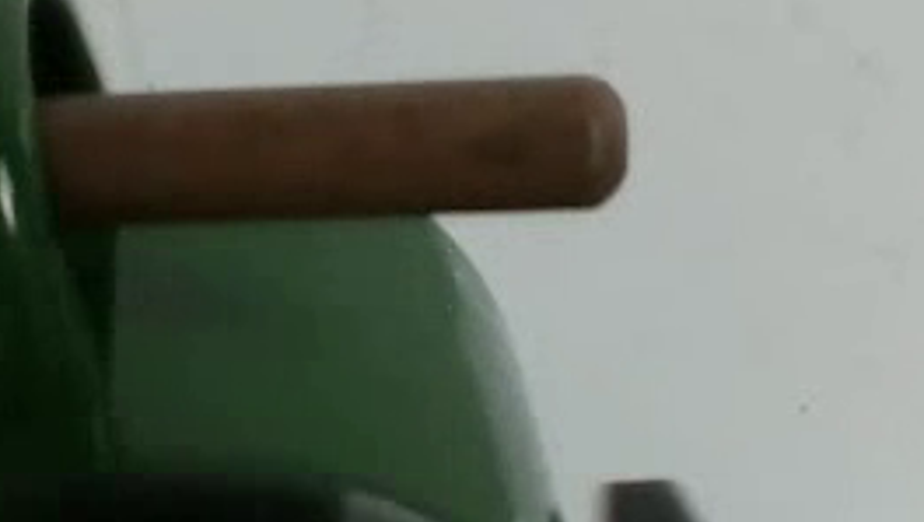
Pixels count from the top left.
I'd like the real length of the short wooden peg, please. No need to be exact. Reply in plain English. -> 2 in.
camera to the short wooden peg distance pls
No need to be exact. Reply in plain English. -> Looks like 6 in.
